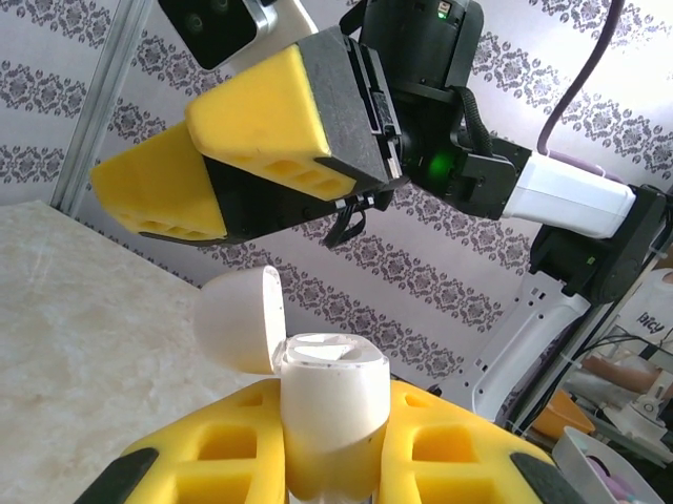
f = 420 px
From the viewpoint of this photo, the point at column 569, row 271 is 43.9 cm away.
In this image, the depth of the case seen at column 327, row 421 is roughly 6.8 cm.
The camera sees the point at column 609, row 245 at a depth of 40.9 cm.
